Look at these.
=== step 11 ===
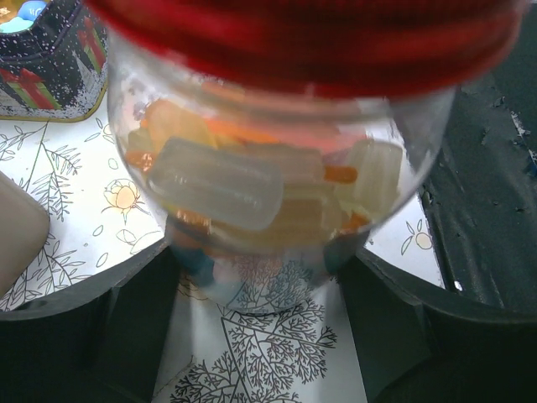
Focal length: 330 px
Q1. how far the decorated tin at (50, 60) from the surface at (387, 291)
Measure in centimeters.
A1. I get 17.9 cm.

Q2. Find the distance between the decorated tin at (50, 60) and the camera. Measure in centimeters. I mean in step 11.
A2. It's 15.7 cm away.

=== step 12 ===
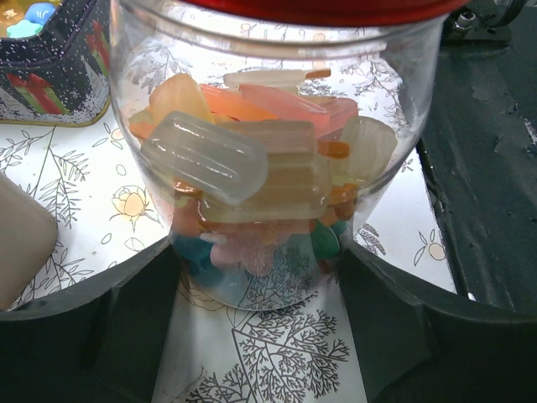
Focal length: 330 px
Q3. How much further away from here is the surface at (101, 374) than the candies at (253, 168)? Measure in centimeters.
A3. The gap is 2.0 cm.

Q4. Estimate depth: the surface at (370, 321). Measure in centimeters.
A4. It's about 10.4 cm away.

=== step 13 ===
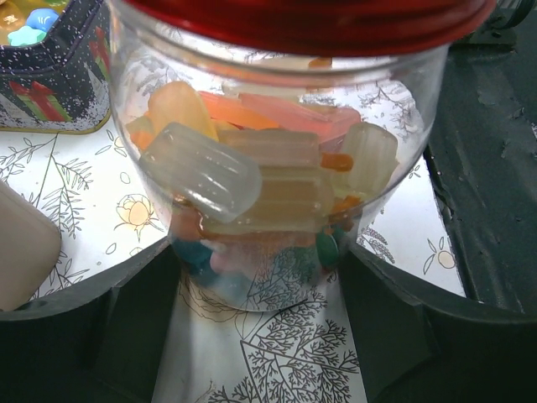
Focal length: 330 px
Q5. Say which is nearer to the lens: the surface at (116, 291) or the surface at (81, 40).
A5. The surface at (116, 291), it seems.

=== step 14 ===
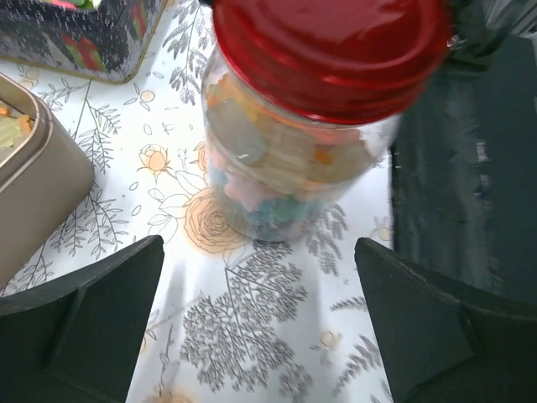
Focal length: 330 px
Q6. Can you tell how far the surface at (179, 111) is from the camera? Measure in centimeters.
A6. Roughly 21.7 cm.

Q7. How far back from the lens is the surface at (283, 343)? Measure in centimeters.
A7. Maybe 17.6 cm.

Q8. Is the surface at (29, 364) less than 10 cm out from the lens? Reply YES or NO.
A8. YES.

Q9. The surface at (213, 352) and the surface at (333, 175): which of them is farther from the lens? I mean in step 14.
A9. Farther: the surface at (213, 352)

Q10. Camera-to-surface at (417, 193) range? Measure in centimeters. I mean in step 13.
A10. Approximately 16.9 cm.

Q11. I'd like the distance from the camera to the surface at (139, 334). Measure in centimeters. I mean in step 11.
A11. Somewhere near 10.1 cm.

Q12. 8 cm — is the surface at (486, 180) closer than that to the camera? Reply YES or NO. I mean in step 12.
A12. NO.

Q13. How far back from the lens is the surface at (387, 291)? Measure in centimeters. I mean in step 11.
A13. It's roughly 9.0 cm from the lens.

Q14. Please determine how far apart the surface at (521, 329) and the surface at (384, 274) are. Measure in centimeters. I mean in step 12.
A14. Somewhere around 5.3 cm.

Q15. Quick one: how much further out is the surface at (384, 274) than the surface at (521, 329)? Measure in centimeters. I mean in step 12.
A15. Roughly 5.3 cm farther from the camera.

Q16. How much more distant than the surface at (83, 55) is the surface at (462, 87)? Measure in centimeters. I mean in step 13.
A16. Around 4.9 cm, I think.

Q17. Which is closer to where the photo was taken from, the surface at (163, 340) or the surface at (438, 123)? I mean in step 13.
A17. Should be the surface at (163, 340).

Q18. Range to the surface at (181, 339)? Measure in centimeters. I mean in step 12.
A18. It's roughly 13.4 cm from the lens.

